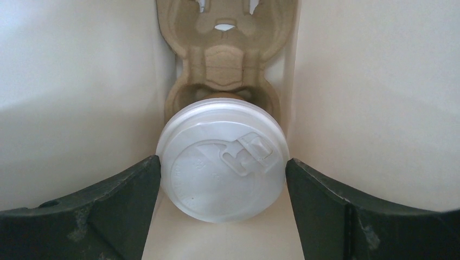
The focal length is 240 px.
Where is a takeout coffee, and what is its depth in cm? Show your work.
Position in the image: (217, 183)
Opposite edges: (161, 169), (288, 150)
Span in the image = √((288 - 161)² + (169 - 150)²) = 128 px
Actual span ≈ 7.7 cm
Distance from the camera = focal length × actual span / span in the image = 240 × 7.7 / 128 = 14.4 cm
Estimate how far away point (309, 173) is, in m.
0.110
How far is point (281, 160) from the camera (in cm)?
13.9
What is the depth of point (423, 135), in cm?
12.0
